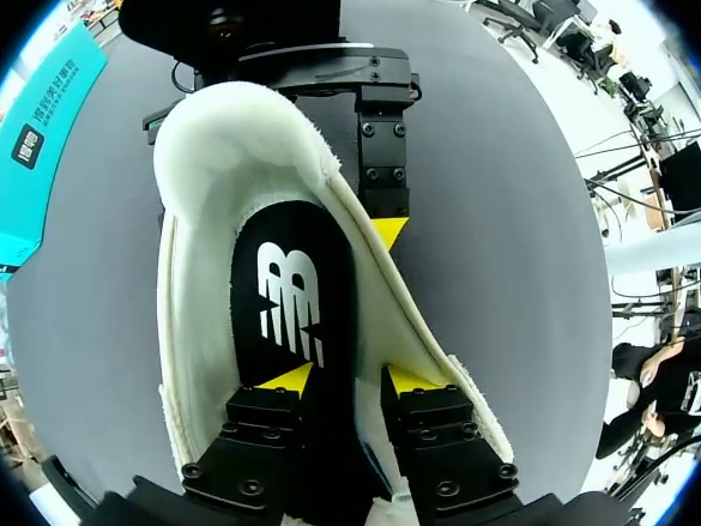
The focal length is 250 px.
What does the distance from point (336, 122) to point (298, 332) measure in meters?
0.153

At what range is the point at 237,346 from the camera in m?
0.109

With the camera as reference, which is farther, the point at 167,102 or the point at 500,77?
the point at 500,77

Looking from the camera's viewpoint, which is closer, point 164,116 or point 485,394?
point 164,116

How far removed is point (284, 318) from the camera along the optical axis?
0.374 feet

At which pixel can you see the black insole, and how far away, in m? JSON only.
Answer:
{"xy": [291, 297], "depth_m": 0.115}

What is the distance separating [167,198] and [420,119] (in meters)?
0.193

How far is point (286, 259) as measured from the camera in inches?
4.55

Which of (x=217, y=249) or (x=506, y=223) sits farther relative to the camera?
(x=506, y=223)

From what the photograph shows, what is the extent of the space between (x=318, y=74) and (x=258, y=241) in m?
0.080

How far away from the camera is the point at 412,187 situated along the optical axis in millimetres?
171

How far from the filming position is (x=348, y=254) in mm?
119

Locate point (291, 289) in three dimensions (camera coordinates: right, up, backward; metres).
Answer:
(-0.027, -0.012, -0.115)

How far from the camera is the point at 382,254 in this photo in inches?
3.42

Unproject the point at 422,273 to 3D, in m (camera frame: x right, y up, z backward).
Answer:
(0.047, -0.007, -0.163)

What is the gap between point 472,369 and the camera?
6.16 inches

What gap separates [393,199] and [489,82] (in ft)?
0.812

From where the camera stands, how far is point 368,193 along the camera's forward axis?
104 mm
